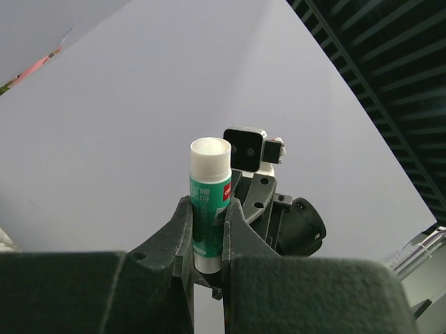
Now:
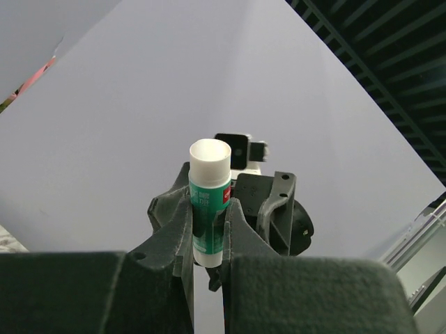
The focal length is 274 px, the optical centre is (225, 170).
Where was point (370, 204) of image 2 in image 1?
[361, 228]
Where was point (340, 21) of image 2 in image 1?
[349, 40]
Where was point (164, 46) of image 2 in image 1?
[174, 48]
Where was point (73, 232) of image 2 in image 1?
[60, 225]
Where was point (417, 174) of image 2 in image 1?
[410, 203]
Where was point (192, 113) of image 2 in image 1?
[194, 118]
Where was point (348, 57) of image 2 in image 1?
[353, 76]
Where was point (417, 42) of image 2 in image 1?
[421, 70]
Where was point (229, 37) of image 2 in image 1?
[240, 47]
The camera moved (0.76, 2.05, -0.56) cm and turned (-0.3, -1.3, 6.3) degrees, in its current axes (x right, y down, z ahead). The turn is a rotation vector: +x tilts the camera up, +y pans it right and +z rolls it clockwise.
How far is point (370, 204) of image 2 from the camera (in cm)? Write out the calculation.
Same point in image 1: (361, 228)
Lens distortion: small
Without the rotation = (361, 228) rotated by (0.3, 1.3, -6.3) degrees = (374, 211)
Parallax in y = 211 - 204 = 7 px, too small to triangulate
Estimated depth ≈ 77.3 cm
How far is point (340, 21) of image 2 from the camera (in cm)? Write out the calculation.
Same point in image 1: (349, 40)
Lens distortion: small
Without the rotation = (349, 40) rotated by (0.3, 1.3, -6.3) degrees = (342, 24)
Parallax in y = 24 - 21 = 3 px, too small to triangulate
Estimated depth ≈ 224.8 cm
